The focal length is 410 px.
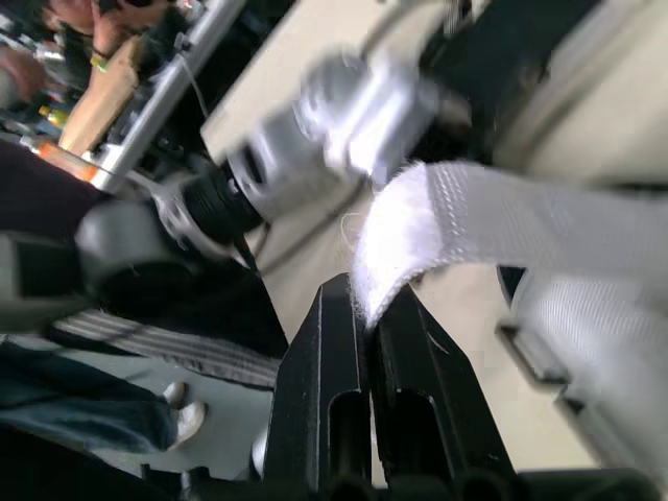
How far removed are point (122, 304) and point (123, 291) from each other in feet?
0.042

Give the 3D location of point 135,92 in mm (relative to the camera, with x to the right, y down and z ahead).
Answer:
(-543, -433, 1098)

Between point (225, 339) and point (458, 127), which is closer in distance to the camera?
point (458, 127)

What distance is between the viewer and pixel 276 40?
1.884ft

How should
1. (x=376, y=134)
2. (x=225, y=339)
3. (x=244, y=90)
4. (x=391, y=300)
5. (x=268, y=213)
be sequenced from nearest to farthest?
1. (x=391, y=300)
2. (x=376, y=134)
3. (x=268, y=213)
4. (x=244, y=90)
5. (x=225, y=339)

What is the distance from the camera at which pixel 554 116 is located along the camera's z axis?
0.215 meters

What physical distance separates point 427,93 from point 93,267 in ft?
0.759

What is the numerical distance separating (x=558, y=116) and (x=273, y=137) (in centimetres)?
15.8

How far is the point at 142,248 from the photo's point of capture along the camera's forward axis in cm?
26.6

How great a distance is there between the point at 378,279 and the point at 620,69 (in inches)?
8.21

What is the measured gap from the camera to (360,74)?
0.693ft

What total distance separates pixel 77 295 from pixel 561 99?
318 millimetres

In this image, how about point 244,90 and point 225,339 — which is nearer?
point 244,90

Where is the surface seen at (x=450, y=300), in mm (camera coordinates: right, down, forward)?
(64, 27, 226)

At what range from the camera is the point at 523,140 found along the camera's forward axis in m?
0.222

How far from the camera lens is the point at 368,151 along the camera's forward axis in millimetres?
196

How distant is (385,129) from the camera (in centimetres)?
19.1

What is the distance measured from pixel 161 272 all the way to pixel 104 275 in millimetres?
34

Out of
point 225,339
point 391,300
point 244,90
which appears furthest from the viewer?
point 225,339

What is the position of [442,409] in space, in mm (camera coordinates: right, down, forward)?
(16, 23, 60)

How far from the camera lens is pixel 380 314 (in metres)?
0.073

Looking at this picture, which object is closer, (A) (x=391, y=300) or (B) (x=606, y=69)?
(A) (x=391, y=300)

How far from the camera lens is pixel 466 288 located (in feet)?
0.727
